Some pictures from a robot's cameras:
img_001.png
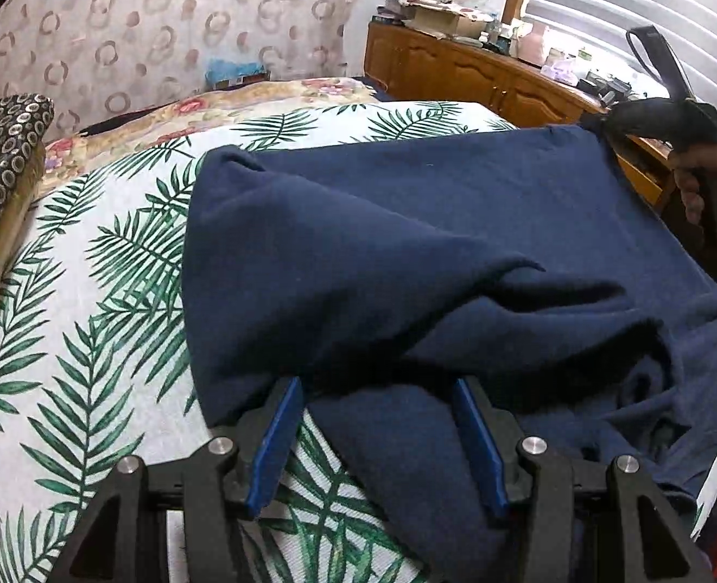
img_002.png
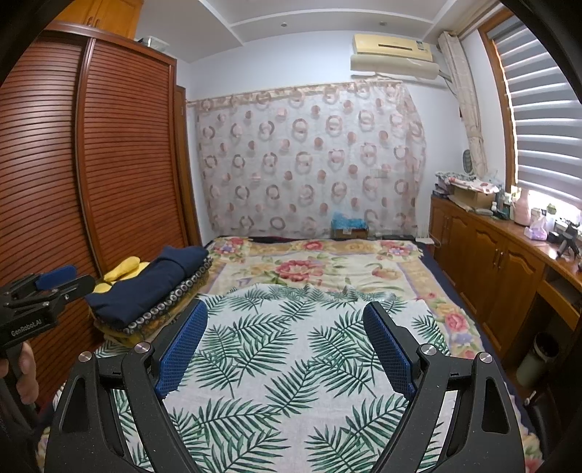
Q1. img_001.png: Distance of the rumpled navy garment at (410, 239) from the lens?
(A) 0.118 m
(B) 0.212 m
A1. A

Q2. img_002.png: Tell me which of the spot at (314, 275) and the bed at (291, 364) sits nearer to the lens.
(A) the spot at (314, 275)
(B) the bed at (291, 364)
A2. B

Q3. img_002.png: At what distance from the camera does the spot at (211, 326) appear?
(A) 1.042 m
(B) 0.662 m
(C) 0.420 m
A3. C

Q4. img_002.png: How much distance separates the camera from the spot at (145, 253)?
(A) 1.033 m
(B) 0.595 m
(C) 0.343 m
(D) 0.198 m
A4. A

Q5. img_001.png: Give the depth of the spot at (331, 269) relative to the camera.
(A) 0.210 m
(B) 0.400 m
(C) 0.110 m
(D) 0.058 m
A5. C

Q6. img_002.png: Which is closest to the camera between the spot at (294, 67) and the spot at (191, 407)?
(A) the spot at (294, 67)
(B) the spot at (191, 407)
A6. B

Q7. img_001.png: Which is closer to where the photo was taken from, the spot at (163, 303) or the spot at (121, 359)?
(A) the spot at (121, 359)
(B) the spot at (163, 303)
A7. A

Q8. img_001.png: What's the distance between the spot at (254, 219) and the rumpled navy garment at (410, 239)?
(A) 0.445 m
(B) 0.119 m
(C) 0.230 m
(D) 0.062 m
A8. D

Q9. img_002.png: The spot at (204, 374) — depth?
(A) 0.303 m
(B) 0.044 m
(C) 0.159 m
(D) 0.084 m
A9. A

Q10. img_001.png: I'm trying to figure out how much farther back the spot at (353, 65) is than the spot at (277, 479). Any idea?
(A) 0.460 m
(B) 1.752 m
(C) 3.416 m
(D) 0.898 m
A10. B

